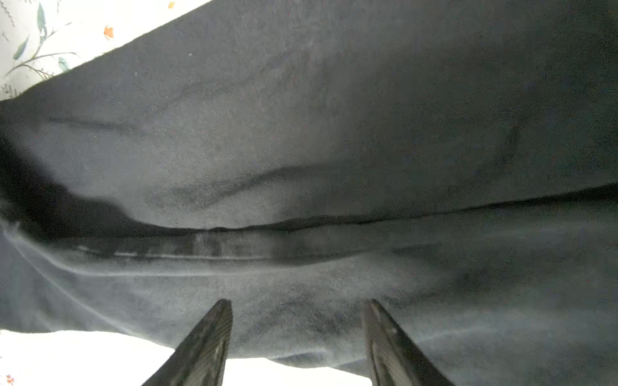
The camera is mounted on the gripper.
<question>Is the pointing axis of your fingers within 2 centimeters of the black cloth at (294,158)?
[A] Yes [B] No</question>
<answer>[B] No</answer>
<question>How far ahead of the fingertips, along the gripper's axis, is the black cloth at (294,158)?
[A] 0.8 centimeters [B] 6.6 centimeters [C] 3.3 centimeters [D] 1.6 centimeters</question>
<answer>[B] 6.6 centimeters</answer>
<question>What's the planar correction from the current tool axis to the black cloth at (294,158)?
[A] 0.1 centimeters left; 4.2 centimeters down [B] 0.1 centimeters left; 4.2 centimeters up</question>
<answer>[B] 0.1 centimeters left; 4.2 centimeters up</answer>
